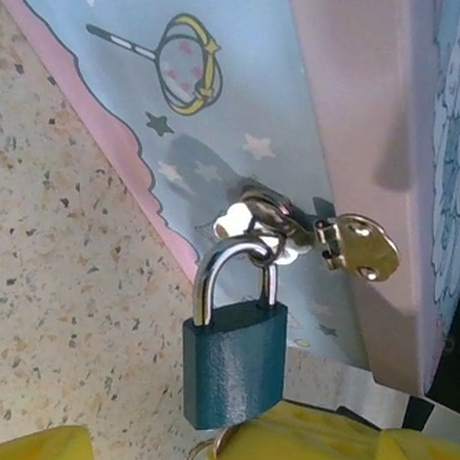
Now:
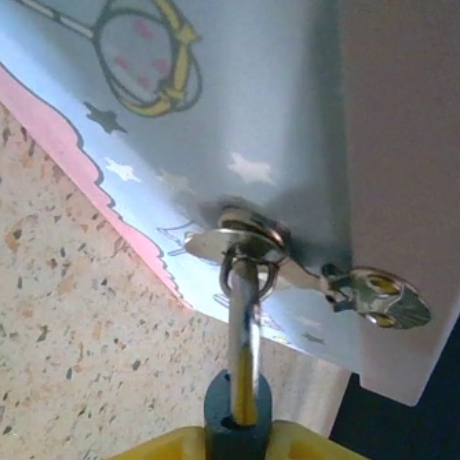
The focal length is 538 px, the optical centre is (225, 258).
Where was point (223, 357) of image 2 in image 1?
hidden
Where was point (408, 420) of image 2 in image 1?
out of view
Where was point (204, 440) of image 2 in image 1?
on the gripper
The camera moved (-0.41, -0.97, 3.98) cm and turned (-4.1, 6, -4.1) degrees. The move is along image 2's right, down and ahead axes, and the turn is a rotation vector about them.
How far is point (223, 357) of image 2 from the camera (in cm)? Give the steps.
In image 1: hidden, so can't triangulate
Depth by eye ≈ 22.0 cm
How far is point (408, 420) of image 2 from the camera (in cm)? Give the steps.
In image 1: out of view, so can't triangulate
Depth by eye ≈ 68.3 cm
